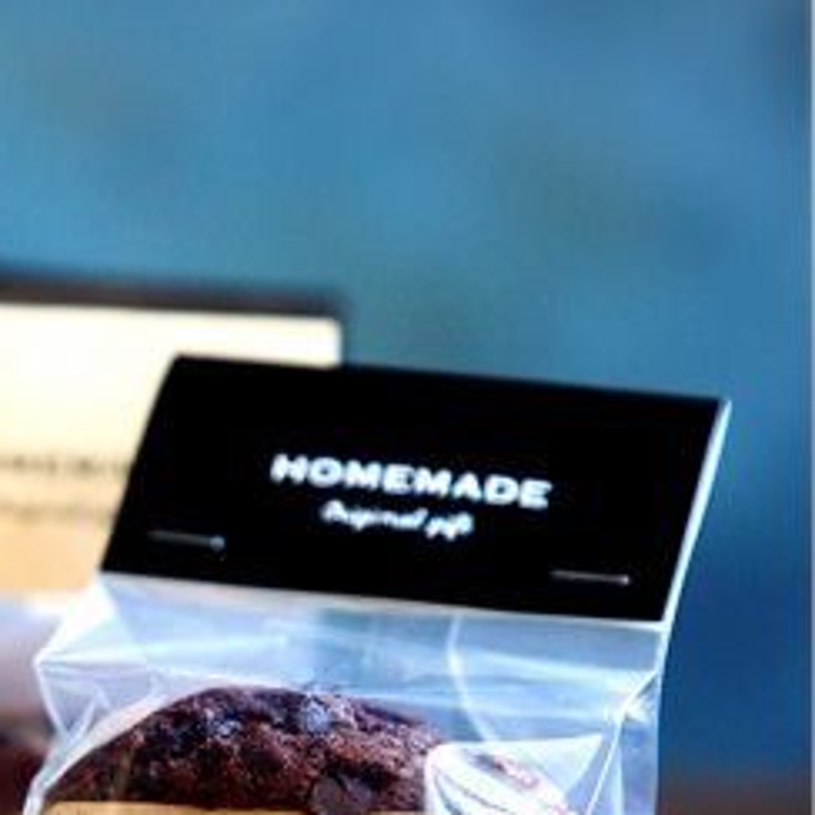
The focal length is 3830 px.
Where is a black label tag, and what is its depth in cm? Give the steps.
Position in the image: (419, 485)
Edges: (131, 479), (706, 499)
Span in pixels = √((706 - 131)² + (499 - 479)²) = 575 px
Real span ≈ 8.9 cm
Depth = focal length × real span / span in pixels = 3830 × 8.9 / 575 = 59.3 cm
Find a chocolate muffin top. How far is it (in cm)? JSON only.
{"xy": [322, 773], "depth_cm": 55.1}
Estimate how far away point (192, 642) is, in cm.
59.9
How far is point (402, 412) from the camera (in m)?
0.601
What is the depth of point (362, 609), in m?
0.599
